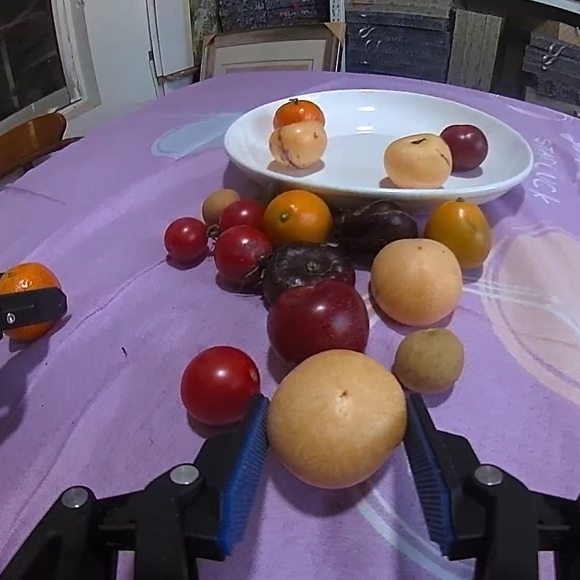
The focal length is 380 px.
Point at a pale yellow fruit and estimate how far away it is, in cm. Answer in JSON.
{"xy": [335, 420], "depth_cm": 10.3}
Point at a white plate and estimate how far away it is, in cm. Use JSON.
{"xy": [363, 122], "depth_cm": 36.4}
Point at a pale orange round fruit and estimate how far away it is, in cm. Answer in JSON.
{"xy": [26, 276], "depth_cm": 16.0}
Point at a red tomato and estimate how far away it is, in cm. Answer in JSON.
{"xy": [219, 379], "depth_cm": 13.0}
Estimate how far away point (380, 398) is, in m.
0.107
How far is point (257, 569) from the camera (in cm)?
10.4
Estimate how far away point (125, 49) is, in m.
1.033
